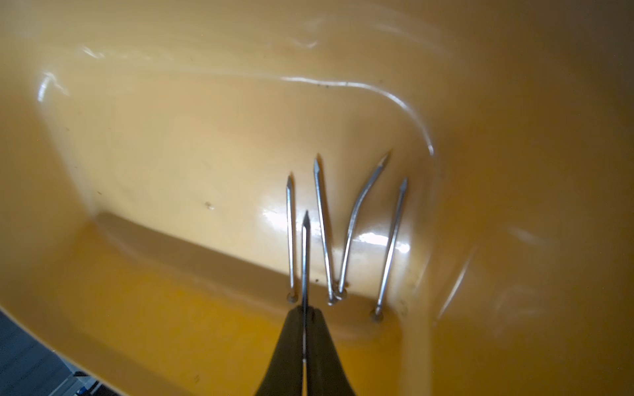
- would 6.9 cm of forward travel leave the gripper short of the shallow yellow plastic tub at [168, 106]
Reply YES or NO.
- NO
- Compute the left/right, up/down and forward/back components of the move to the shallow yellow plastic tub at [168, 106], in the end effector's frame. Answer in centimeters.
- left 6.5 cm, up 7.6 cm, forward 4.6 cm
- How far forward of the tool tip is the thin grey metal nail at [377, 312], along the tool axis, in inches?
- 0.6 in
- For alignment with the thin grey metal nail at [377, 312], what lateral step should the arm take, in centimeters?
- right 3.5 cm
